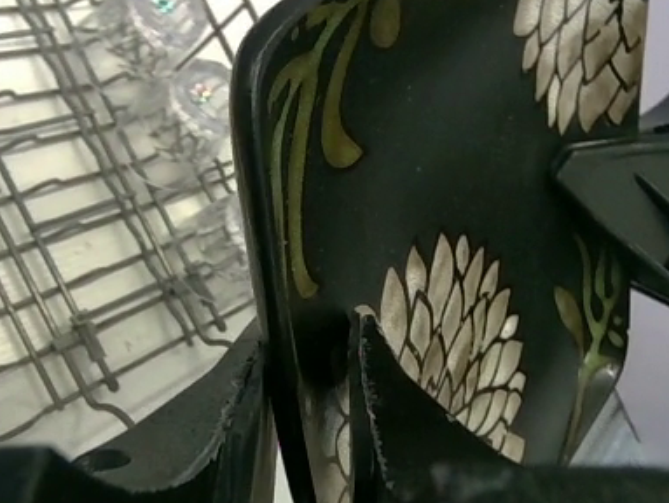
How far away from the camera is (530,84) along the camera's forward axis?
0.634 ft

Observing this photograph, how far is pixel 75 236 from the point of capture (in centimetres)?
40.9

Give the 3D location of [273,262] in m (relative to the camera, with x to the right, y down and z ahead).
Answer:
(-0.010, 0.002, 0.115)

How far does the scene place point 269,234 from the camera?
0.371 feet

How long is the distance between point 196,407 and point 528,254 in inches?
5.76

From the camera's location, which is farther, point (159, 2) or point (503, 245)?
point (159, 2)

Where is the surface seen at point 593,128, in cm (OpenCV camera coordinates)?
(8.9, -4.2, 23.2)

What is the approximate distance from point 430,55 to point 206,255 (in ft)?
1.071

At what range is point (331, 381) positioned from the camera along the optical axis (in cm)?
13.8

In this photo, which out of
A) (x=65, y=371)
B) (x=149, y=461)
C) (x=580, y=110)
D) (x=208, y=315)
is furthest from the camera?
(x=208, y=315)

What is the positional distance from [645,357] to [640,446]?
4.45 inches

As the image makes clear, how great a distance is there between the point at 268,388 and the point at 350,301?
0.028 metres

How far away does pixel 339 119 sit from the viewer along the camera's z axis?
0.130m

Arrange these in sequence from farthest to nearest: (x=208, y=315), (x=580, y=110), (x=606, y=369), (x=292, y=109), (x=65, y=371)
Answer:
(x=208, y=315), (x=65, y=371), (x=606, y=369), (x=580, y=110), (x=292, y=109)

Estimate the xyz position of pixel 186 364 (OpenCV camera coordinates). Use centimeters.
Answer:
(-9.3, 7.1, 43.1)

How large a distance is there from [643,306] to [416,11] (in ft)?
2.187

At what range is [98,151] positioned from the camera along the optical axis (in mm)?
435

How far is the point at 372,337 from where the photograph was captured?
0.139 m

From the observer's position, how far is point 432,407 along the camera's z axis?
0.102 m

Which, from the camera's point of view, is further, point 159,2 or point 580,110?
point 159,2

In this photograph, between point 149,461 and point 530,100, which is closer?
point 149,461

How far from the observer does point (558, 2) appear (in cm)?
18.8

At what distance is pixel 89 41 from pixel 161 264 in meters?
0.157
